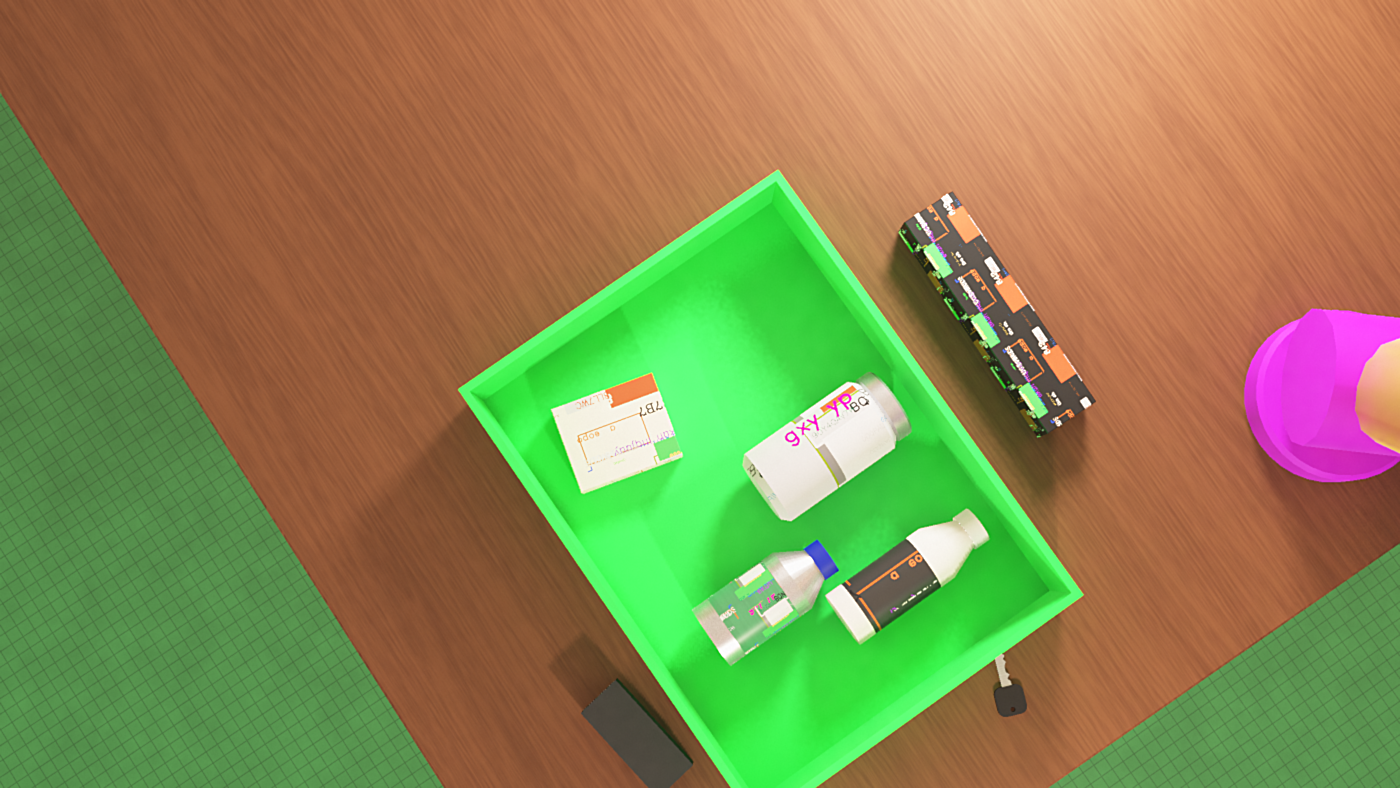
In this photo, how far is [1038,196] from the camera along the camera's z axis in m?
1.262

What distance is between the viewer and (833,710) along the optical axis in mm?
1215

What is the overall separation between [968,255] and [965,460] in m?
0.164

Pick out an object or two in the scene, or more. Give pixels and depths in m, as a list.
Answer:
- block [637, 737]: 1.192 m
- jar [827, 446]: 1.173 m

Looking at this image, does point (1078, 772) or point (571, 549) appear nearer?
point (571, 549)

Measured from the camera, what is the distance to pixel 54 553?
6.993 feet

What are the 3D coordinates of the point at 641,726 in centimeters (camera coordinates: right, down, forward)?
(-4.6, 26.0, 119.3)

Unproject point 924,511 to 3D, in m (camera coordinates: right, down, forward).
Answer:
(0.181, 0.095, 1.232)

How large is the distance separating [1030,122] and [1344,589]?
3.854ft

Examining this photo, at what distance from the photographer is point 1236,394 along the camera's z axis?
1245 millimetres

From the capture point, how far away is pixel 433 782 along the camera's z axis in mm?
2100

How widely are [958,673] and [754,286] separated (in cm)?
34.9

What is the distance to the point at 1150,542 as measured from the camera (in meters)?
1.232

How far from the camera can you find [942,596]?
122.4cm

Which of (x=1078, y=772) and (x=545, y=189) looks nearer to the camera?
(x=545, y=189)

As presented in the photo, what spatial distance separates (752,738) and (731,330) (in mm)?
328

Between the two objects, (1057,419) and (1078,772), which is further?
(1078,772)

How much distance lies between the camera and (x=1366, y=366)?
1090 mm
